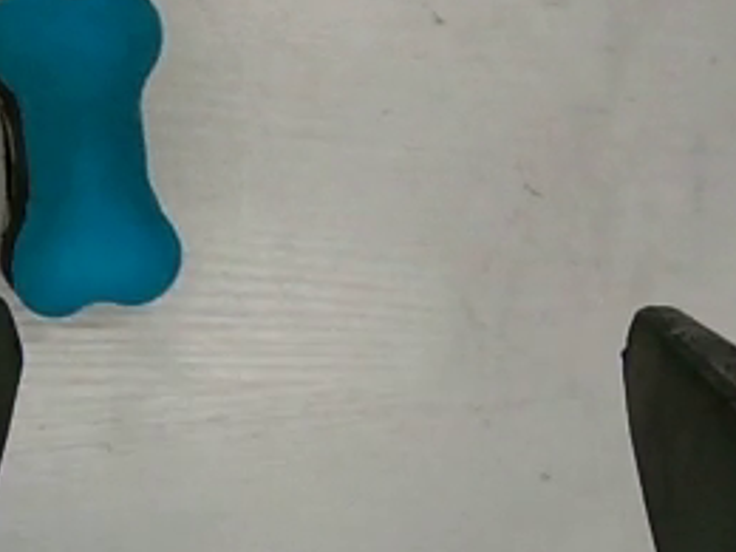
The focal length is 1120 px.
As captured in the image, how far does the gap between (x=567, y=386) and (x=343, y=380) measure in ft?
0.240

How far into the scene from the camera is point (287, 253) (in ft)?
0.938

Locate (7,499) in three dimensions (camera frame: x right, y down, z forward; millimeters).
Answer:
(-86, 53, 267)

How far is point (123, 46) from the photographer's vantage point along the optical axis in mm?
236

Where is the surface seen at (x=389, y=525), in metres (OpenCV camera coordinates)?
(0.006, 0.069, 0.315)

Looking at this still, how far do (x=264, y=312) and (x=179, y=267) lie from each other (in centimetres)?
3.8

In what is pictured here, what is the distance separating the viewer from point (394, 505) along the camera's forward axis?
1.030 feet

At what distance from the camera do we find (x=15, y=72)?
0.757 ft

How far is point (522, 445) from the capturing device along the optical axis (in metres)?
0.329

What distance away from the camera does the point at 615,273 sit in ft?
1.089

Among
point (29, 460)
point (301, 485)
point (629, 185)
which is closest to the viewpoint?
point (29, 460)

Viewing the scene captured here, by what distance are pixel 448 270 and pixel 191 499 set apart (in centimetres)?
9.1

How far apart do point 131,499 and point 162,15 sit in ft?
0.393

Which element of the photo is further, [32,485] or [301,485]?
[301,485]

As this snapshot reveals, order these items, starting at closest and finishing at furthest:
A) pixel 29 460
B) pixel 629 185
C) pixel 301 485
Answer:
pixel 29 460
pixel 301 485
pixel 629 185

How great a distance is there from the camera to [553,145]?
0.315 meters

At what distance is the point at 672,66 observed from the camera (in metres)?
0.327

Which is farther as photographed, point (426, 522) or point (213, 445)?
point (426, 522)

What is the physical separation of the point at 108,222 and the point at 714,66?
0.193m

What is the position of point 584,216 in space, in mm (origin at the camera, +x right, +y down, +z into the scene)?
(63, -18, 324)

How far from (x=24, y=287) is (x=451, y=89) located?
0.408ft

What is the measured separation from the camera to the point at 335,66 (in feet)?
0.926

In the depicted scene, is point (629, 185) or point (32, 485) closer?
point (32, 485)
